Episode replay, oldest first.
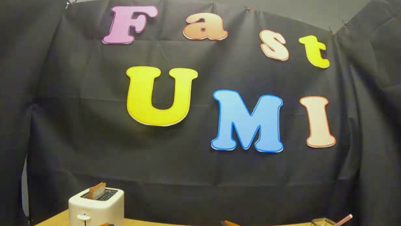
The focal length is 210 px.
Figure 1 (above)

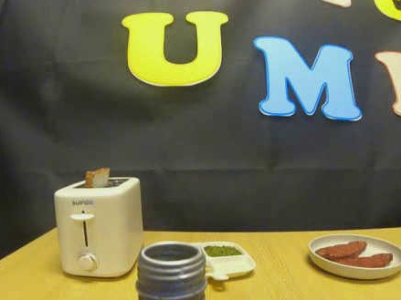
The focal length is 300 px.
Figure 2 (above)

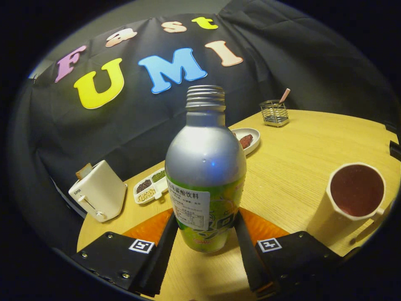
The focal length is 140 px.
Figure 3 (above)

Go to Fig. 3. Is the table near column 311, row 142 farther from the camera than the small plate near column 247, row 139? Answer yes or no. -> no
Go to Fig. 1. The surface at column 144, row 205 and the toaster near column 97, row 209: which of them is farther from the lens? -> the surface at column 144, row 205
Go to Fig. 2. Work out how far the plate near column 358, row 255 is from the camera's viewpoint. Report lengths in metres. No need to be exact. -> 0.48 m
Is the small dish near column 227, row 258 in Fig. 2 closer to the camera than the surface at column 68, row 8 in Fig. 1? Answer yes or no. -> yes
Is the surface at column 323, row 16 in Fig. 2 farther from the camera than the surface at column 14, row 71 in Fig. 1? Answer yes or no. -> yes
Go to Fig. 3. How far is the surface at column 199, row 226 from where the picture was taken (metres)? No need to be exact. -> 0.10 m
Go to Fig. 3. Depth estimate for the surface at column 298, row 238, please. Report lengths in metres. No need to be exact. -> 0.06 m
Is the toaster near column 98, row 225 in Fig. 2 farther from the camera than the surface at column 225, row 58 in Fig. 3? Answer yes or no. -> no
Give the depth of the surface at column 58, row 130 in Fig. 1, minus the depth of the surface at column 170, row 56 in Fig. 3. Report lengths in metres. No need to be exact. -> 0.22 m
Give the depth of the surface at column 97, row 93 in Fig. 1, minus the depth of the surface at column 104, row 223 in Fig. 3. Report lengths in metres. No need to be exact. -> 0.54 m
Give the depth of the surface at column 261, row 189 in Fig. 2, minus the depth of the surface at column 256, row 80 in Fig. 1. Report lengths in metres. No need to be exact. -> -0.16 m
